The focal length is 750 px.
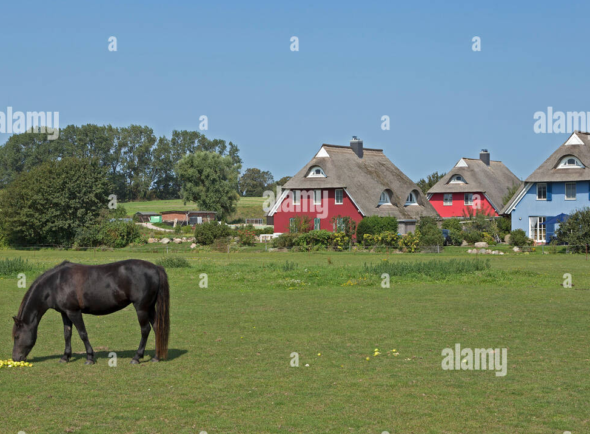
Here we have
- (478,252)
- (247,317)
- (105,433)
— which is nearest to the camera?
(105,433)

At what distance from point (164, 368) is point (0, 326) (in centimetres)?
851

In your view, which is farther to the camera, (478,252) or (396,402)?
(478,252)

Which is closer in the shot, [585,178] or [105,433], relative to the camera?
[105,433]

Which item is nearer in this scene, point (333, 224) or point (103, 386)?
point (103, 386)

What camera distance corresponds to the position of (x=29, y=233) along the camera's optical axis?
7718 centimetres

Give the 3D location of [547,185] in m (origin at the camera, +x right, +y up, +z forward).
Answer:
(24.69, 3.08, 73.06)

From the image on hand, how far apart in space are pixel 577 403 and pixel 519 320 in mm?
10456

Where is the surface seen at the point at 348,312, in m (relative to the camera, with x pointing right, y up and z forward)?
(1.75, -3.14, 24.40)

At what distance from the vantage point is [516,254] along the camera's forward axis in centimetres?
5795

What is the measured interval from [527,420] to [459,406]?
1.22 m

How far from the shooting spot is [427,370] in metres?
14.6

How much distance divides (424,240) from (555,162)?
18711 millimetres

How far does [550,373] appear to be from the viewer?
561 inches

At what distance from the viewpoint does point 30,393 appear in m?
12.8

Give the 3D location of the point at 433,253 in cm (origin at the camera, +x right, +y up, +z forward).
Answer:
(1114, -292, 5980)

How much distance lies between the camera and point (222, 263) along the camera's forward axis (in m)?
47.4

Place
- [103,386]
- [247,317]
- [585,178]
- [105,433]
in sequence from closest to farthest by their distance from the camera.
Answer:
[105,433] → [103,386] → [247,317] → [585,178]

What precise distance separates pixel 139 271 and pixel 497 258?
4119cm

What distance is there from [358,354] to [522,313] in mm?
9255

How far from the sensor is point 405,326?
20961 mm

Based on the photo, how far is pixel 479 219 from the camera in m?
74.3

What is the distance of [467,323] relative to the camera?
838 inches
